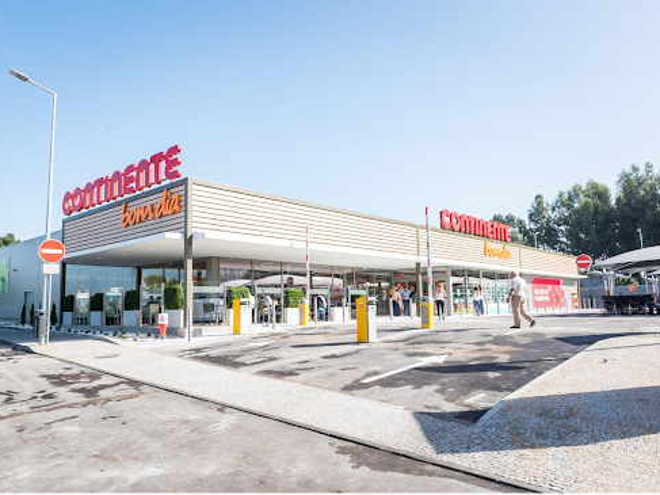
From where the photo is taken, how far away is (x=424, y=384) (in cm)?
734

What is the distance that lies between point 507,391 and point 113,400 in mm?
5561

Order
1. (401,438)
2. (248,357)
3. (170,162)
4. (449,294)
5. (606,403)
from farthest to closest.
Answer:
1. (449,294)
2. (170,162)
3. (248,357)
4. (606,403)
5. (401,438)

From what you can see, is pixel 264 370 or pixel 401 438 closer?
pixel 401 438

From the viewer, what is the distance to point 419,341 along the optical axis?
12039 millimetres

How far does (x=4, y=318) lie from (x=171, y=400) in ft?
113

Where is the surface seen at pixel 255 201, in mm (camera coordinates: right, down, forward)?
(-2899, -1786, 18342)

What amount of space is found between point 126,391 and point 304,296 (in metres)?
15.1

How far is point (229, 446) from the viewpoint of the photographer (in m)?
4.54

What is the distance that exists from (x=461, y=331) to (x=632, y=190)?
61792 millimetres

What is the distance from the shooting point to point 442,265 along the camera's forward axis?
1141 inches

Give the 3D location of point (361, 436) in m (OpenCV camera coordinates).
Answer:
(0.32, 1.94, 4.93)

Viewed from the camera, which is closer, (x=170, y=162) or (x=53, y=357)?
(x=53, y=357)

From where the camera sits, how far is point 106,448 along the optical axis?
4453mm

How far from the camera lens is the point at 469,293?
3121cm

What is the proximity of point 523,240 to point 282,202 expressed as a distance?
69577mm

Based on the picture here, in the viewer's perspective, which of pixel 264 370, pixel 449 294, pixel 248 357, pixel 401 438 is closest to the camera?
pixel 401 438

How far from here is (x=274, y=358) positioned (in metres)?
10.2

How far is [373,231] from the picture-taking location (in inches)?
932

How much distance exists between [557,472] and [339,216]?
18221 mm

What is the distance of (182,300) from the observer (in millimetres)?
17419

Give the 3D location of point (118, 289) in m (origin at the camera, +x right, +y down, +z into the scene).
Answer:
(-9.96, 1.98, 21.91)
